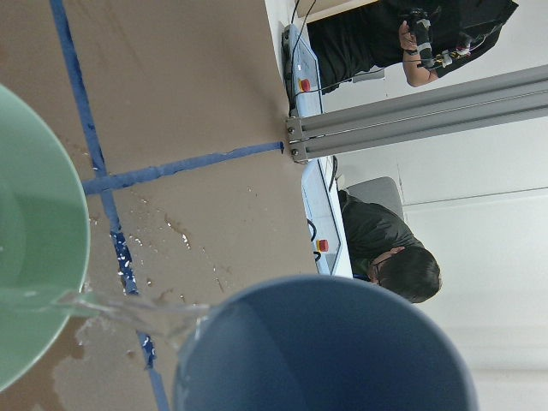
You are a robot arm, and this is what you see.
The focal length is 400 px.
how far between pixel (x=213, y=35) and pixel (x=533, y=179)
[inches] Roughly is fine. Around 91 inches, point to point.
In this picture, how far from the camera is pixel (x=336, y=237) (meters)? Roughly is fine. Looks like 1.10 meters.
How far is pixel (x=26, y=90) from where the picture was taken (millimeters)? Estimated at 213 millimeters.
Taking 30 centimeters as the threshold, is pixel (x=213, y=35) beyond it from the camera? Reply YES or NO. YES
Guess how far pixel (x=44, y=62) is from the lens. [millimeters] Depth: 225 millimeters.
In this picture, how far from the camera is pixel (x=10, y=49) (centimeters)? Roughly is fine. It's roughly 21 centimeters from the lens.
